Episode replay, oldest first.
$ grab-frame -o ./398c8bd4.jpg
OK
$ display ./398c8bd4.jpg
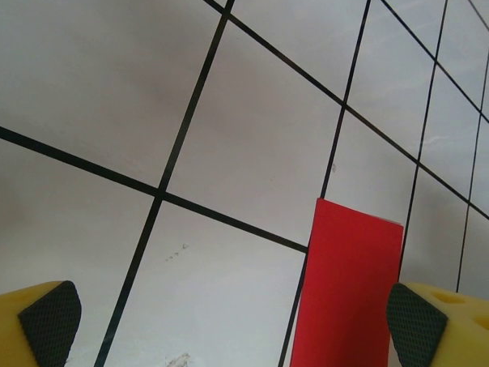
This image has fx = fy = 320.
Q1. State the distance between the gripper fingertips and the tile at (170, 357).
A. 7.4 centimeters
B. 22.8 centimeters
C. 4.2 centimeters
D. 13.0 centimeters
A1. A

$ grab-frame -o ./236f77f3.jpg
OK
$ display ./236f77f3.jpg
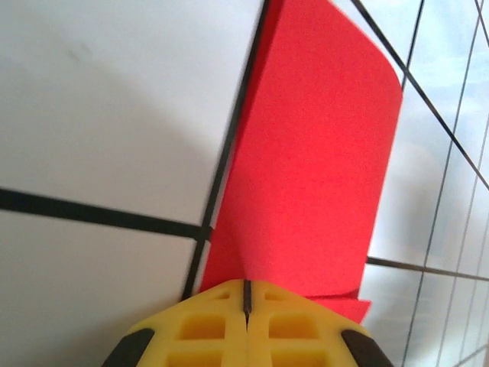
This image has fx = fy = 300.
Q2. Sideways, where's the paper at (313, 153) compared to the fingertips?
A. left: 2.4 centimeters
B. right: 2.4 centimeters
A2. B

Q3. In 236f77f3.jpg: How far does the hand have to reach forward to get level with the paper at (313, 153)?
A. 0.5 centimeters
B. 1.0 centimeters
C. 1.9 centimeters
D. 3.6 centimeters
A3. D

